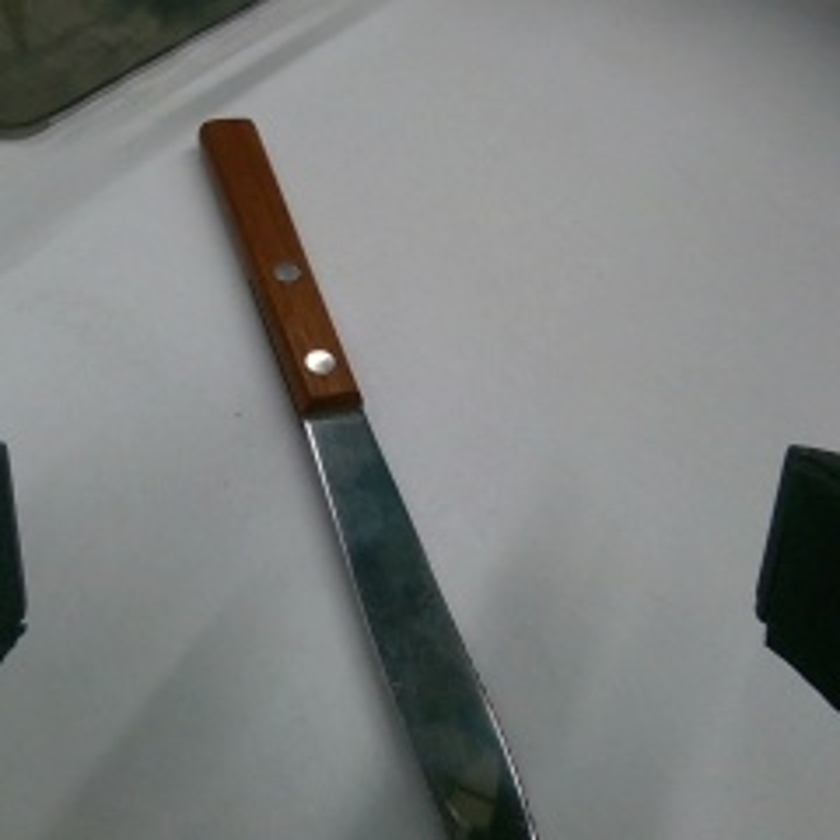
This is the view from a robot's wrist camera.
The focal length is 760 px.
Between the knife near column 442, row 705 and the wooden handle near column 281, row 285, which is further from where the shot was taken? The farther one is the wooden handle.
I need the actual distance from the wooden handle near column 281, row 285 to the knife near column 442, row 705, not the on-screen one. That's roughly 93mm.
